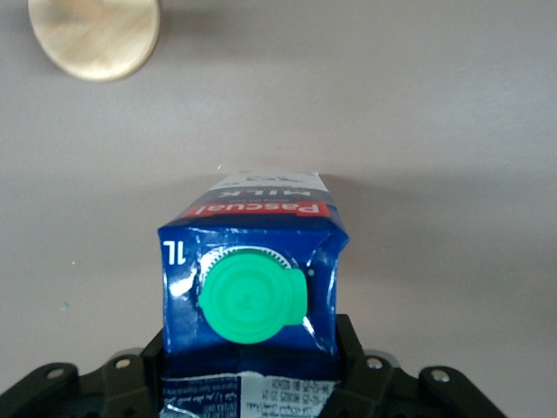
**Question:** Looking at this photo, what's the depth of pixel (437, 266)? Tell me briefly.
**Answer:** Around 37 centimeters.

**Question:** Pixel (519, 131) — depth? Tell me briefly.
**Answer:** Roughly 34 centimeters from the viewpoint.

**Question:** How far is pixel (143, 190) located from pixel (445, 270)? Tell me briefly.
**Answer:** I get 34 centimeters.

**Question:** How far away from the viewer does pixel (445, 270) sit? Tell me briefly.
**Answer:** Pixel (445, 270) sits about 37 centimeters away.

